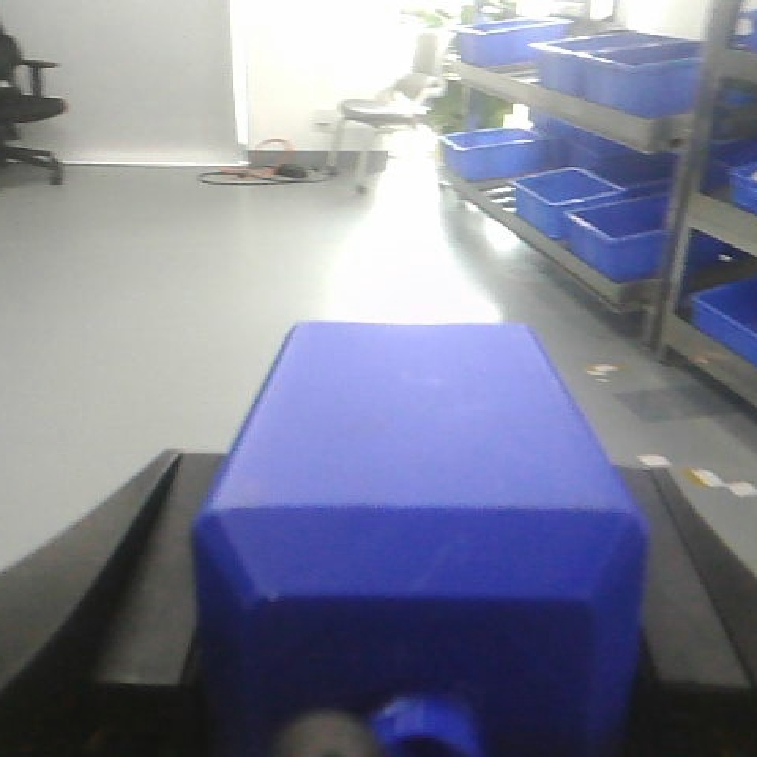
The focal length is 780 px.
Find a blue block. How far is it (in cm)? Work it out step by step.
Location: (421, 527)
Endpoints: (194, 538), (645, 541)
Apparent span = √((645 - 194)² + (541 - 538)²) = 451 px
True span ≈ 4.2 cm
Distance from the camera = focal length · true span / apparent span = 780 · 4.2 / 451 = 7.3 cm
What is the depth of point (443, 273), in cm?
323.6
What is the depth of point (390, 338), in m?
0.120
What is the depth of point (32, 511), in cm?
165.5
